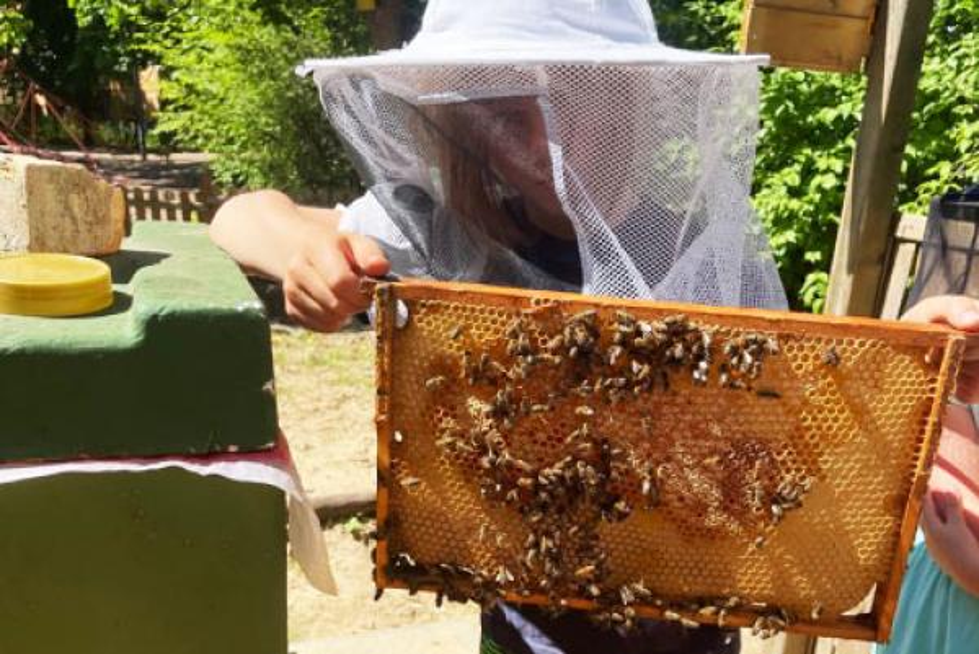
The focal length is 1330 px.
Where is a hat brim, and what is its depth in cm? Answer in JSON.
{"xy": [531, 59], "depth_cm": 98.9}
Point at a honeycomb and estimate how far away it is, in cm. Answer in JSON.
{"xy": [684, 468], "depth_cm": 101.7}
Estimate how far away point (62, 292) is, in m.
0.941
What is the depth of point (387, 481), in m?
1.024
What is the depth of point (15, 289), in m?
0.940
